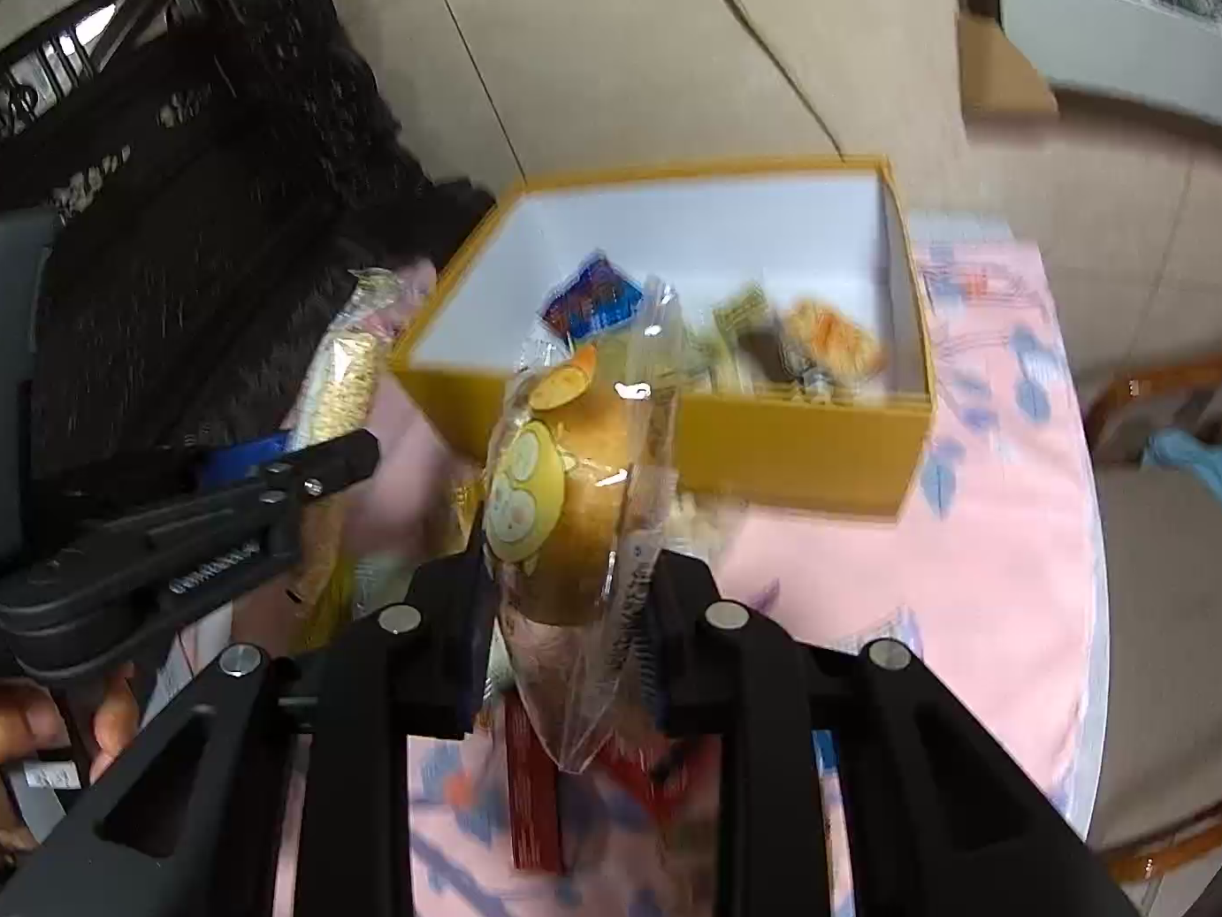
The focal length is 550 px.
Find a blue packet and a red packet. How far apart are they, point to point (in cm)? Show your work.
Blue packet: at (587, 300), depth ≈ 45.6 cm
Red packet: at (536, 798), depth ≈ 22.7 cm
Gap in the image plane ≈ 29.2 cm
Depth gap = 45.6 - 22.7 = 22.9 cm
Straight-line distance = √(gap in the image plane² + depth gap²) = √(29.2² + 22.9²) = 37.1 cm
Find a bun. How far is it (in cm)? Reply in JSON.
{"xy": [561, 498], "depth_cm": 8.9}
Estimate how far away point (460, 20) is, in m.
0.453
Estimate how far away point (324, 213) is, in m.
0.581
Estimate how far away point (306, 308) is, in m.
0.540
